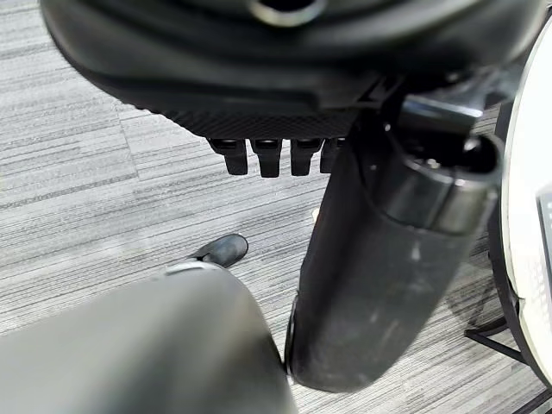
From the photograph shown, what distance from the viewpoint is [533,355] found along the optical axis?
0.360 meters

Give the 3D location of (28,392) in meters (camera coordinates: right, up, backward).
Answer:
(-0.077, -0.052, -0.075)

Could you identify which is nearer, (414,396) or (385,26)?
(385,26)

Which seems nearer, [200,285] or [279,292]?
[200,285]

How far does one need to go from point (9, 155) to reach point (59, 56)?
0.225 meters

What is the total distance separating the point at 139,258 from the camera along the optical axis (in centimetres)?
56.6

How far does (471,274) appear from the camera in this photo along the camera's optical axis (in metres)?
0.772

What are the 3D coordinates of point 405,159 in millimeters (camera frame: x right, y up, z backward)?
(20, 10, -45)

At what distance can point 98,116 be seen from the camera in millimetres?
547

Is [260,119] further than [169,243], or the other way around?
[169,243]

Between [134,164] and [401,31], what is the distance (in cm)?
63.7

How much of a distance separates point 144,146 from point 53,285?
34.1cm

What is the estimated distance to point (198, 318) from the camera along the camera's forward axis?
0.349 ft

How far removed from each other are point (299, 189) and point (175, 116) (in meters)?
0.567

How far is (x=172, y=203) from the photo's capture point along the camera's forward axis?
0.580 m

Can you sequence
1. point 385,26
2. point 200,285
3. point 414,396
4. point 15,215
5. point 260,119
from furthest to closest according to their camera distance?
point 414,396 > point 15,215 > point 200,285 > point 260,119 > point 385,26

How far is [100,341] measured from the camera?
9.9 centimetres

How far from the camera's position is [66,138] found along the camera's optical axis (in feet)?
1.766

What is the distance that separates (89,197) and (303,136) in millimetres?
624

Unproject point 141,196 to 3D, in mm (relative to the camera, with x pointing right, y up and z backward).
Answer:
(-321, 47, -568)

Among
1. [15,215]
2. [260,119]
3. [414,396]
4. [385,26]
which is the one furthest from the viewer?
[414,396]

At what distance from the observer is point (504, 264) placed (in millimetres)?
340

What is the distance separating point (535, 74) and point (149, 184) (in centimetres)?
67.5
